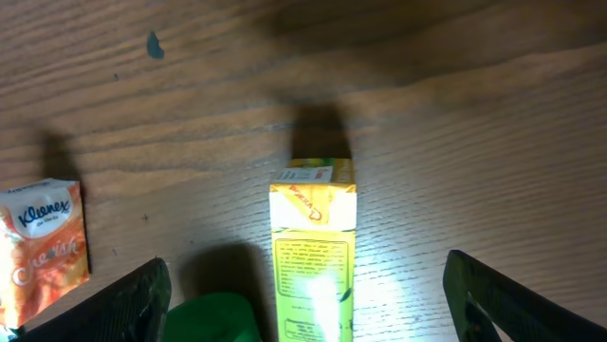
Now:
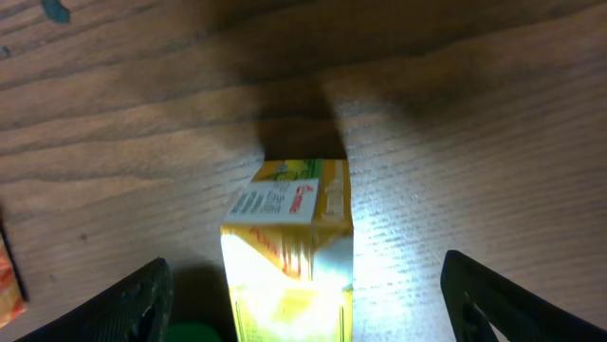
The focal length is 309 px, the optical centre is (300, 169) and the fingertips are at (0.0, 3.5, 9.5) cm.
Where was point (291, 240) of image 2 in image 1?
[315, 195]
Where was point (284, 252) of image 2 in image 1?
[310, 204]
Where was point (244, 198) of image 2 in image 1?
[282, 173]
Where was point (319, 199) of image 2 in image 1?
[333, 174]
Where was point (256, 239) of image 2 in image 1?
[293, 195]
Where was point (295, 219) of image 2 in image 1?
[319, 181]
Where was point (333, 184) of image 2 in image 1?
[343, 169]
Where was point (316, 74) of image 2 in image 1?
[331, 98]
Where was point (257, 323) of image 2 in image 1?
[289, 256]
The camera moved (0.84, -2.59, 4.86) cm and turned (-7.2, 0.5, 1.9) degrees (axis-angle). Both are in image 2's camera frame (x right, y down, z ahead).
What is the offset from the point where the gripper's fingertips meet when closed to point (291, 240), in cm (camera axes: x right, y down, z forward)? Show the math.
Match in image 1: (315, 195)
Lens distortion: small
With the camera's turn undone = (315, 195) rotated by (7.2, -0.5, -1.9) degrees = (312, 156)
Disparity in y = 156 - 240 = -84 px
Pixels from centre = 156 - 169 = -13 px
Depth = (focal length * move down - pixels from centre * move ahead) / disparity = (309 * (-2.59) - (-13) * 4.86) / (-84) = (-800.31 - (-63.18)) / (-84) = -737.13 / (-84) = 8.8 cm
Right of the camera = (x - centre x) * depth / focal length = (291 - 300) * 8.8 / 309 = -0.3 cm
Down from the camera = (y - centre y) * depth / focal length = (240 - 169) * 8.8 / 309 = 2.0 cm
Offset = (right, down, depth) - fingertips = (-0.3, 2.0, 8.8) - (0.0, 3.5, 9.5) = (-0.3, -1.5, -0.7) cm
Between the fingers? maybe
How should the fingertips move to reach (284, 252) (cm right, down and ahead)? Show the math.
Match in image 1: (310, 204)
Lens distortion: small
With the camera's turn undone = (310, 204) rotated by (7.2, -0.5, -1.9) degrees = (308, 165)
Disparity in y = 165 - 252 = -87 px
Pixels from centre = 165 - 169 = -4 px
Depth = (focal length * move down - pixels from centre * move ahead) / disparity = (309 * (-2.59) - (-4) * 4.86) / (-87) = (-800.31 - (-19.44)) / (-87) = -780.87 / (-87) = 9.0 cm
Right of the camera = (x - centre x) * depth / focal length = (284 - 300) * 9.0 / 309 = -0.5 cm
Down from the camera = (y - centre y) * depth / focal length = (252 - 169) * 9.0 / 309 = 2.4 cm
Offset = (right, down, depth) - fingertips = (-0.5, 2.4, 9.0) - (0.0, 3.5, 9.5) = (-0.5, -1.1, -0.5) cm
Between the fingers? maybe
